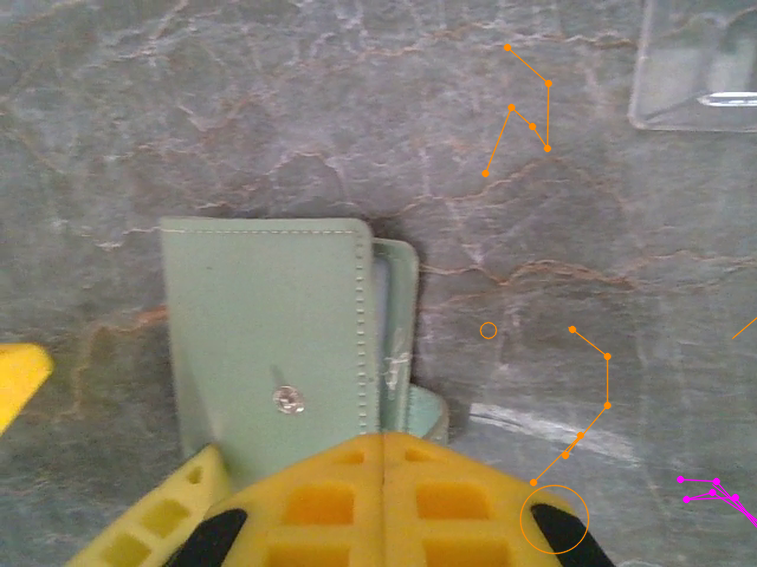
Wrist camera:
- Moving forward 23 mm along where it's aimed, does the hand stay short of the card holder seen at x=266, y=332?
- yes
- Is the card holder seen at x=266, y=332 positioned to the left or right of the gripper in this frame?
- left
